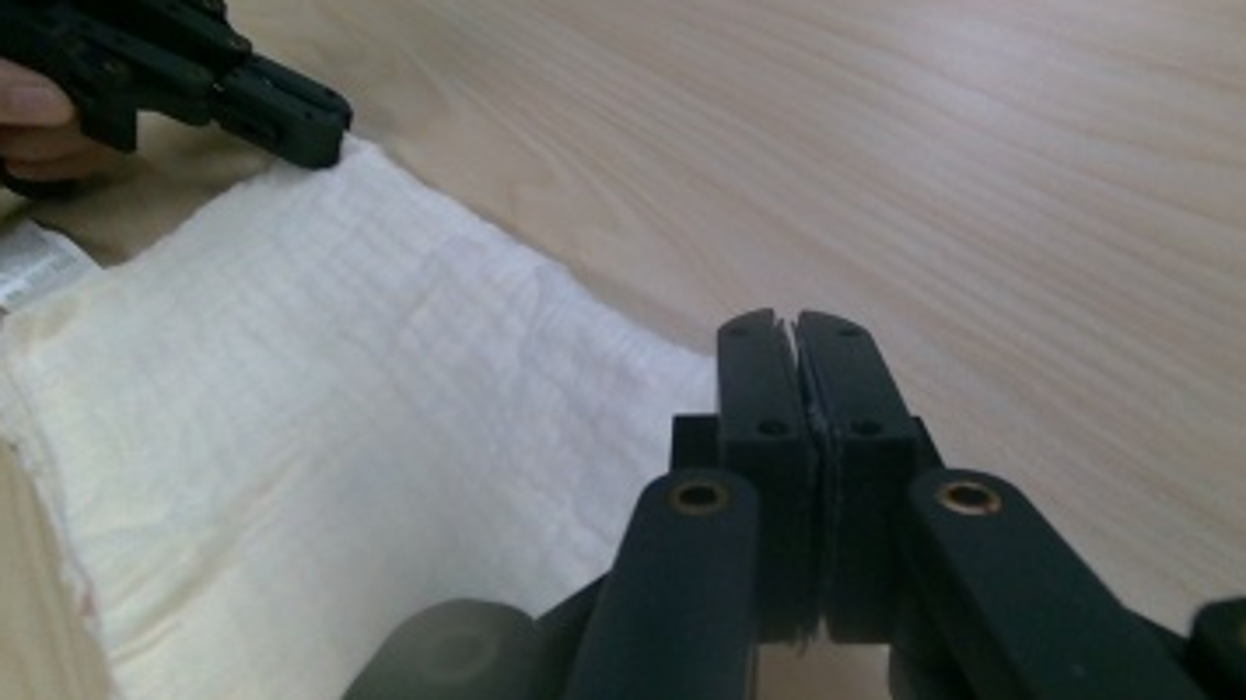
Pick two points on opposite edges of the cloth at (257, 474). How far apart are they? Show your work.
Actual size ≈ 14.8 cm
Edges: (71, 581), (582, 290)
Size in the image = √((582 − 71)² + (581 − 290)²) = 588 px
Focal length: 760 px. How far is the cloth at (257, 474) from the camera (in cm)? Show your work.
Depth = focal length × actual size ÷ size in the image = 760 × 14.8 ÷ 588 = 19.1 cm
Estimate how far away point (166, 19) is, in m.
0.264
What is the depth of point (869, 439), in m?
0.077
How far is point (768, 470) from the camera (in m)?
0.078
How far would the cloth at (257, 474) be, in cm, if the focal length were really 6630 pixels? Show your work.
Depth = focal length × actual size ÷ size in the image = 6630 × 14.8 ÷ 588 = 166.9 cm
